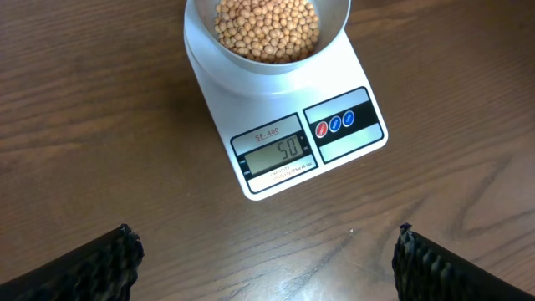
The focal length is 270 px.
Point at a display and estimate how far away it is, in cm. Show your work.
Pixel: (285, 150)
Endpoints: (248, 165), (299, 144)
Size in pixels = sqrt((299 - 248)**2 + (165 - 144)**2) = 55 px
True size ~ 5.0 cm
Depth = focal length * true size / size in pixels = 270 * 5.0 / 55 = 24.5 cm
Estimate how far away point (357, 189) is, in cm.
27.1
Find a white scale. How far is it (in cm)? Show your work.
Pixel: (298, 119)
Endpoints: (208, 106), (352, 48)
Size in pixels = sqrt((352 - 208)**2 + (106 - 48)**2) = 155 px
True size ~ 15.0 cm
Depth = focal length * true size / size in pixels = 270 * 15.0 / 155 = 26.1 cm
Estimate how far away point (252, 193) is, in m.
0.246
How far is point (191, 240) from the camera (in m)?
0.250
